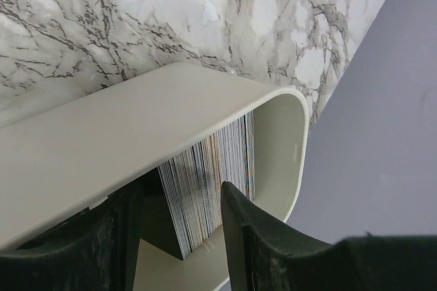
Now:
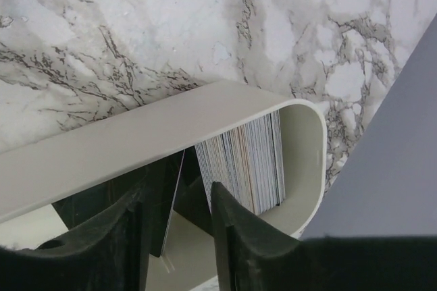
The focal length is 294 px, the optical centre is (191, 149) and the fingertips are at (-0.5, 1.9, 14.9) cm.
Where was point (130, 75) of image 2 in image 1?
[106, 20]
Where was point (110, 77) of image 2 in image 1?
[81, 18]
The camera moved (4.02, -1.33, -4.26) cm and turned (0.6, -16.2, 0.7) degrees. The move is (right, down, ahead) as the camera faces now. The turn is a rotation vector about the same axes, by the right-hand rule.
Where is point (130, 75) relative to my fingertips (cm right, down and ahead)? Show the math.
In image 1: (106, 20)
Lens distortion: small
Corrected for the turn = (106, 20) rotated by (-0.6, 16.2, -0.7) degrees = (190, 29)
Disparity in x = 190 - 130 = 60 px
Pixels from centre = 190 - 191 = -1 px
Depth = (focal length * move right - pixels from centre * move ahead) / disparity = (294 * 4.02 - (-1) * (-4.26)) / 60 = (1181.88 - 4.26) / 60 = 1177.62 / 60 = 19.6 cm
Right of the camera = (x - centre x) * depth / focal length = (130 - 191) * 19.6 / 294 = -4.1 cm
Down from the camera = (y - centre y) * depth / focal length = (75 - 149) * 19.6 / 294 = -4.9 cm
Offset = (right, down, depth) - fingertips = (-4.1, -4.9, 19.6) - (-0.5, 1.9, 14.9) = (-3.6, -6.8, 4.7) cm
Between the fingers? no
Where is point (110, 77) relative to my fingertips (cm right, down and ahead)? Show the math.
In image 1: (81, 18)
Lens distortion: small
Corrected for the turn = (81, 18) rotated by (-0.6, 16.2, -0.7) degrees = (168, 30)
Disparity in x = 168 - 110 = 58 px
Pixels from centre = 168 - 191 = -23 px
Depth = (focal length * move right - pixels from centre * move ahead) / disparity = (294 * 4.02 - (-23) * (-4.26)) / 58 = (1181.88 - 97.98) / 58 = 1083.9 / 58 = 18.7 cm
Right of the camera = (x - centre x) * depth / focal length = (110 - 191) * 18.7 / 294 = -5.2 cm
Down from the camera = (y - centre y) * depth / focal length = (77 - 149) * 18.7 / 294 = -4.6 cm
Offset = (right, down, depth) - fingertips = (-5.2, -4.6, 18.7) - (-0.5, 1.9, 14.9) = (-4.7, -6.5, 3.8) cm
Between the fingers? no
